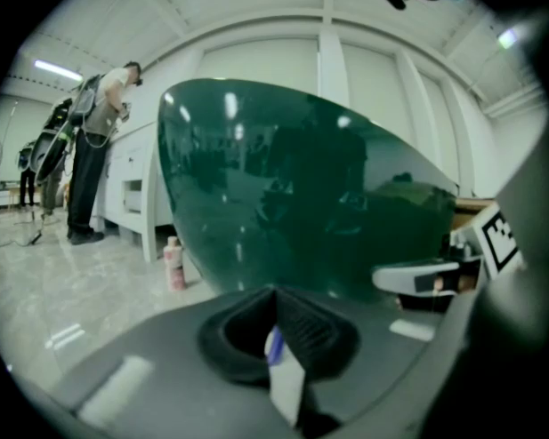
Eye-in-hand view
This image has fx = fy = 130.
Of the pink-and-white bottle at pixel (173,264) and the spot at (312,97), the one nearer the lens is the spot at (312,97).
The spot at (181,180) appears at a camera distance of 0.217 metres.
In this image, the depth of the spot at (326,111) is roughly 0.175 metres.
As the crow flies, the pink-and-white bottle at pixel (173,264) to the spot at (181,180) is 0.345 metres.
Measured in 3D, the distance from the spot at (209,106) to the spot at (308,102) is 0.165 metres.
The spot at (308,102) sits 0.172 metres from the camera.
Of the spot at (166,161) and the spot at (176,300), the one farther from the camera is the spot at (176,300).
